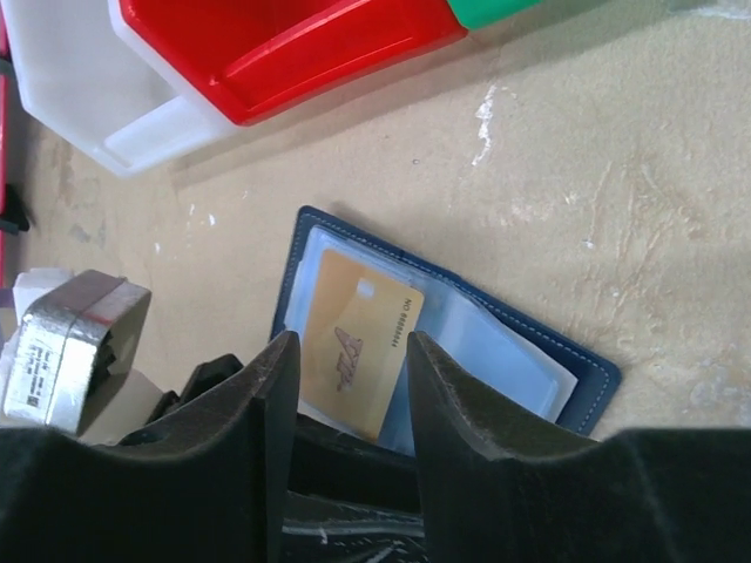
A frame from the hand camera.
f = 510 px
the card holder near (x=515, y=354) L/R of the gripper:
Right.
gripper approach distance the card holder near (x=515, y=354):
0.9 inches.
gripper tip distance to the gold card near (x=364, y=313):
3.4 inches.
